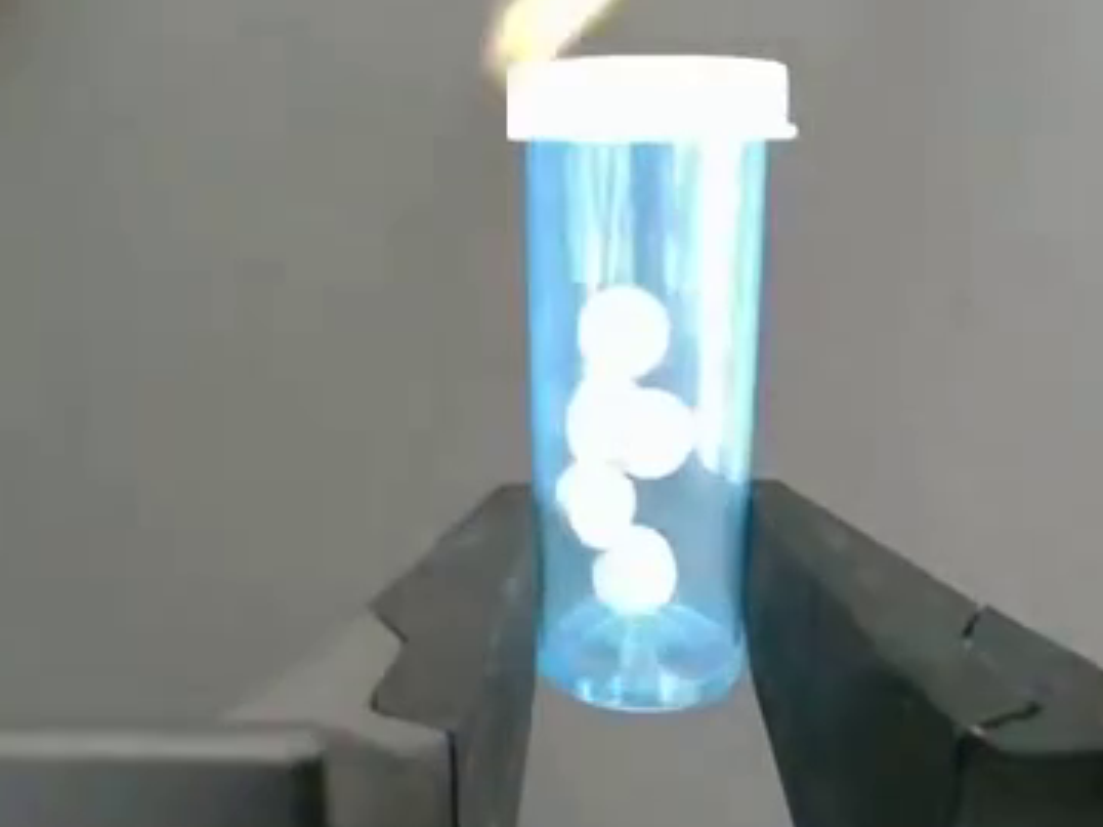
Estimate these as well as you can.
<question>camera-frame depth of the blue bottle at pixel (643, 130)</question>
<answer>roughly 9.0 cm</answer>
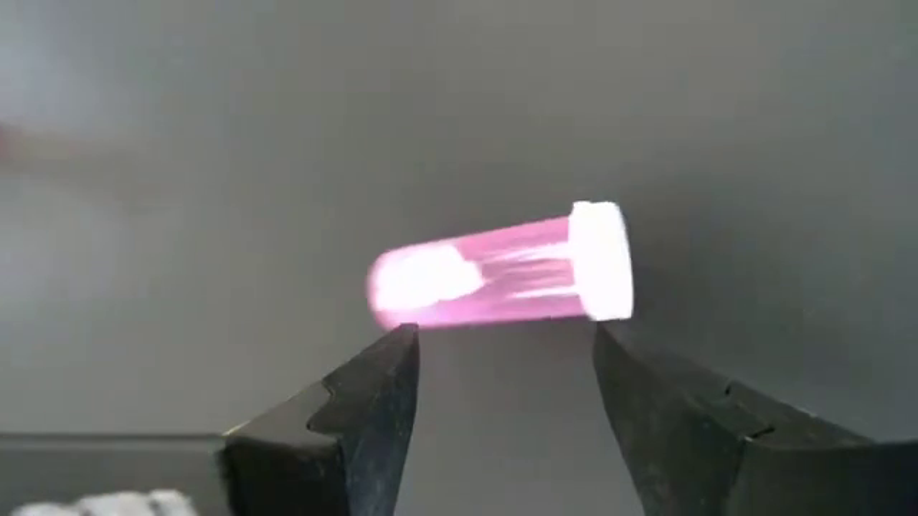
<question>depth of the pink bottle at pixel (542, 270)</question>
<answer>roughly 10.5 cm</answer>
